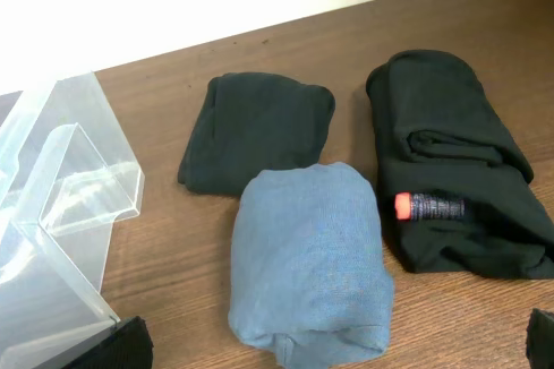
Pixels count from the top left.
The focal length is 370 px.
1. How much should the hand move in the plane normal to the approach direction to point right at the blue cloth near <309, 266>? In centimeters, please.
left: 0.8 cm, then down: 3.8 cm
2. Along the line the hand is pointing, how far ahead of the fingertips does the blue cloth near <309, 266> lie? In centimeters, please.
around 8.8 cm
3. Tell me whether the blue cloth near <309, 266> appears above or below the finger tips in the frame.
above
